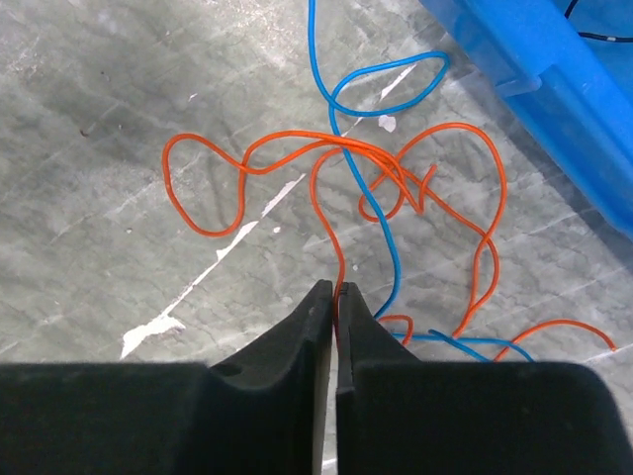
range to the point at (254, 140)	166 mm.
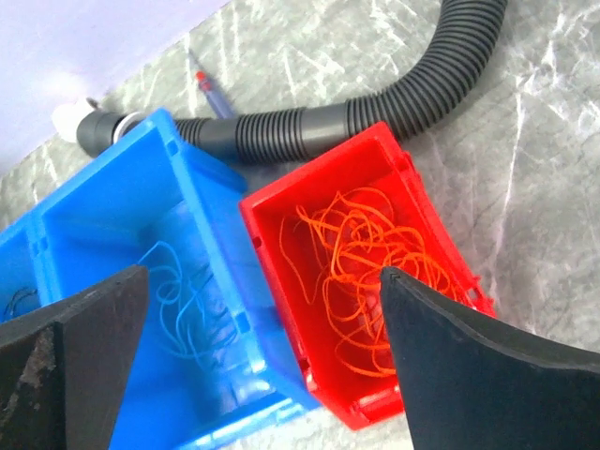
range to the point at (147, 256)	411 mm.
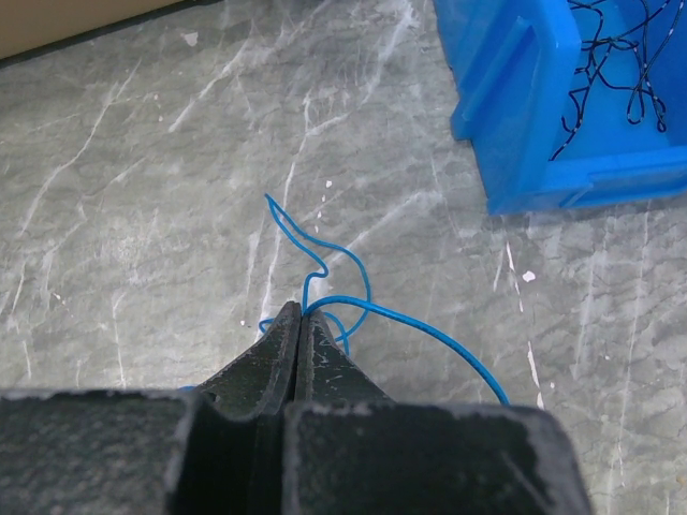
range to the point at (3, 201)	256 mm.
